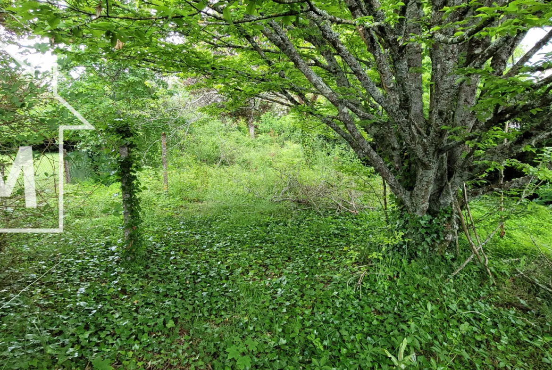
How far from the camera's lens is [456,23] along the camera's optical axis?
202 centimetres

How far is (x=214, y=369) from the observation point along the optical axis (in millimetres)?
2088

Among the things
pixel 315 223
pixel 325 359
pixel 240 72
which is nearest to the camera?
pixel 325 359

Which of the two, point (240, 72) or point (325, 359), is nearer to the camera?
point (325, 359)

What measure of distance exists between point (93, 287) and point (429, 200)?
167 inches

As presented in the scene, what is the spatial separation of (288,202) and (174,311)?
384cm

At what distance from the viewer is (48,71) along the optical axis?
2455 millimetres

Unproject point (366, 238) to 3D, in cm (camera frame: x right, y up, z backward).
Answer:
(145, -85, -416)

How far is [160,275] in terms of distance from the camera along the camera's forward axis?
3404 millimetres

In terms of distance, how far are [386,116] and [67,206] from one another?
5.59 meters

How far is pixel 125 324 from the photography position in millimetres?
2465

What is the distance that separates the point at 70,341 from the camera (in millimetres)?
2225

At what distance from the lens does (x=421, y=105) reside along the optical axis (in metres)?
3.01

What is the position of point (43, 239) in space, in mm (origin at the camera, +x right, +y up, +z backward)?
(-3531, -830, -3949)

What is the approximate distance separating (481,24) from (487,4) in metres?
1.09

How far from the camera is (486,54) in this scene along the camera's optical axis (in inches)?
96.0

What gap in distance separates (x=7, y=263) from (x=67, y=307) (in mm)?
885

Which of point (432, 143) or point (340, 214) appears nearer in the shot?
point (432, 143)

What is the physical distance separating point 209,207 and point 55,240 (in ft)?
9.57

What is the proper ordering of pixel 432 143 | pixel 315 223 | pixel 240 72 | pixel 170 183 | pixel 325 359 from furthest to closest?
pixel 170 183 → pixel 315 223 → pixel 240 72 → pixel 432 143 → pixel 325 359

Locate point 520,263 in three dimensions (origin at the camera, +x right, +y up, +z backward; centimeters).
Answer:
(287, -92, -305)

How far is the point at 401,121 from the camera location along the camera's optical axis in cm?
284
